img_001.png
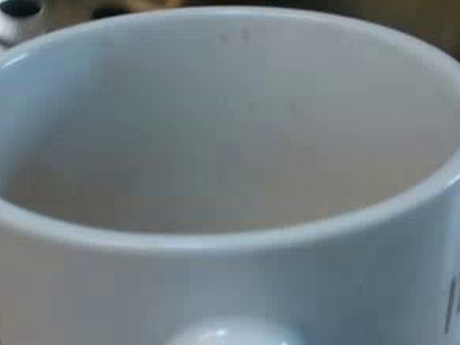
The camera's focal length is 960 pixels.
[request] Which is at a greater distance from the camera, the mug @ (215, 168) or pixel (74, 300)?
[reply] mug @ (215, 168)
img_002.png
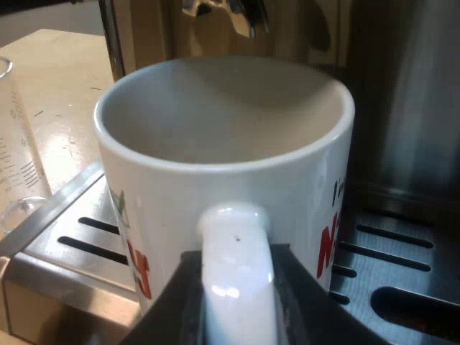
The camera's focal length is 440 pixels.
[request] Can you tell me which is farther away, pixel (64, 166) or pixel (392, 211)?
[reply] pixel (64, 166)
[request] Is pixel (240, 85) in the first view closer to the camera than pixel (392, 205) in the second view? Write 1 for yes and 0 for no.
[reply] 1
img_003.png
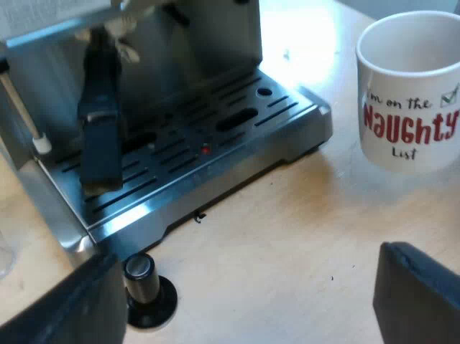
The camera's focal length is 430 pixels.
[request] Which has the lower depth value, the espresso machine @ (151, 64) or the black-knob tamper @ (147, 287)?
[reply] black-knob tamper
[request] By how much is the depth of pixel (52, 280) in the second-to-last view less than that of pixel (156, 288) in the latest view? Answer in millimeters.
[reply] 146
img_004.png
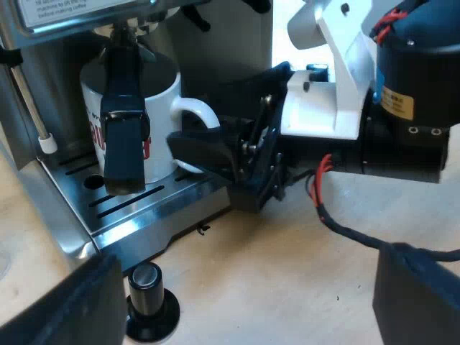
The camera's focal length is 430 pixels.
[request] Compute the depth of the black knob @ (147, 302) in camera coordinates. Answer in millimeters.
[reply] 328
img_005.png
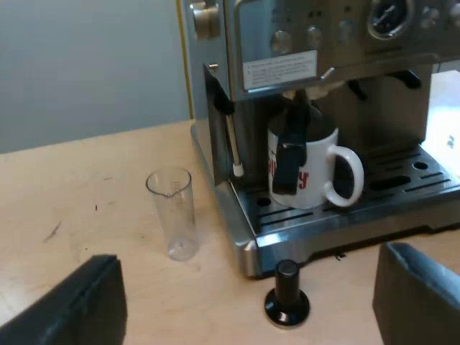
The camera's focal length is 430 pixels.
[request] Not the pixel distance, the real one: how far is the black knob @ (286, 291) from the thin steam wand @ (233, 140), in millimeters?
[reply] 186
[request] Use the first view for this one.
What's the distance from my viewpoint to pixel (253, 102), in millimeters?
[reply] 181
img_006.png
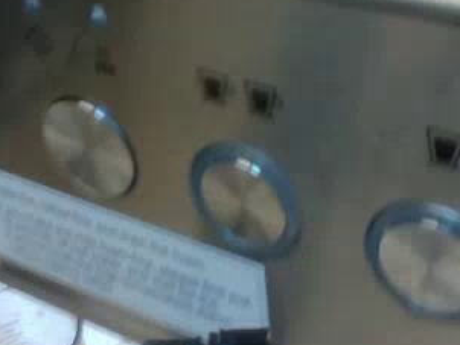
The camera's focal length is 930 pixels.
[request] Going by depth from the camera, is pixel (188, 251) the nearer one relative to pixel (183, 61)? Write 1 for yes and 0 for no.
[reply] 0
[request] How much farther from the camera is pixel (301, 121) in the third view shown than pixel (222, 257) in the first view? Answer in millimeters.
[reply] 361
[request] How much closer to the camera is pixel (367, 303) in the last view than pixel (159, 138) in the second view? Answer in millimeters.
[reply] 29
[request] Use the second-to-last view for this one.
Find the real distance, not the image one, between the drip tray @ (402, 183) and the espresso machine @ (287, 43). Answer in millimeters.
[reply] 274
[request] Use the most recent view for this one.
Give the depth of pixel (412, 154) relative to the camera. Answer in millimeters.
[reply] 121
